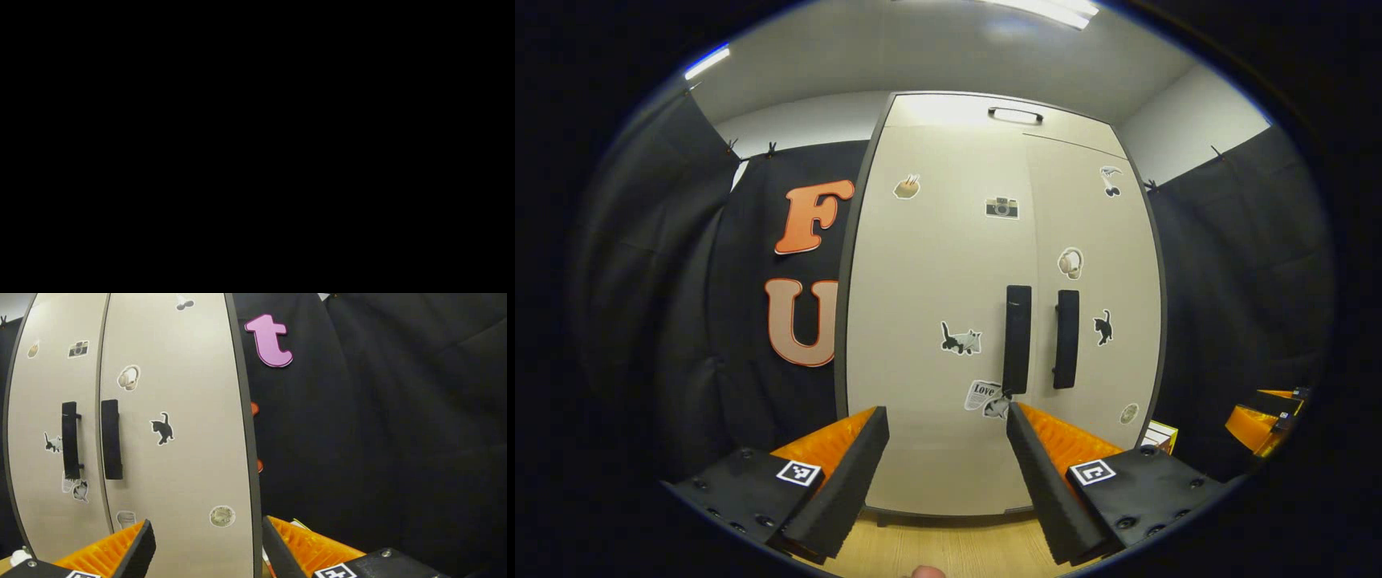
Work out how far point [357, 401] is from the camera's viewpoint. In centimetres, please. Just the number.
Answer:
92.6
From the camera's point of view, is point [109, 379] more than 70 centimetres away?
Answer:
no
What's the length of the vector from point [220, 529] to point [328, 399]? In centimetres, please. Just the number.
Answer:
75.4
Need depth of point [192, 439] from the camera. In centimetres, please. Just the number.
Answer:
36.6
distance camera point [220, 529]
In centimetres, please. Just the number.
Answer:
37.4
